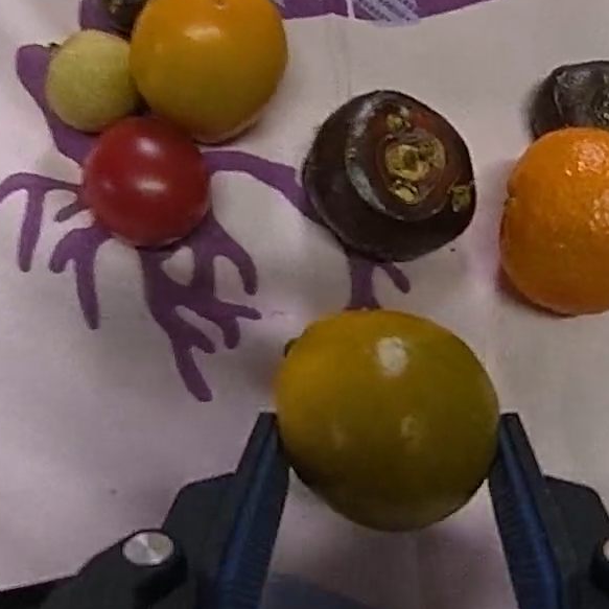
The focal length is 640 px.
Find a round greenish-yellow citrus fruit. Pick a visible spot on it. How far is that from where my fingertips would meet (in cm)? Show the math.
Where the fingertips would meet: pixel (385, 434), depth ≈ 13.1 cm
Round greenish-yellow citrus fruit: pixel (387, 418), depth ≈ 10.0 cm
Forward = object depth − fingertip depth = 10.0 − 13.1 = -3.1 cm
Right of the fingertips ≈ 0.0 cm
Down from the fingertips ≈ -1.1 cm
Straight-line distance = √(forward² + right² + down²) = √((-3.1)² + 0.0² + (-1.1)²) = 3.3 cm
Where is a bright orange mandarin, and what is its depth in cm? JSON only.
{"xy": [585, 219], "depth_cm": 14.2}
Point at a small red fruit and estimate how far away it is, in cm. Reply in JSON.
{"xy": [146, 181], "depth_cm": 13.7}
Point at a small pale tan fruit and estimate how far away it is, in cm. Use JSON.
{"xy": [91, 78], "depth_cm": 14.1}
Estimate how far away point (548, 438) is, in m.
0.161
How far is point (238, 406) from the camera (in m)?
0.148
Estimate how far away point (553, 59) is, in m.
0.201
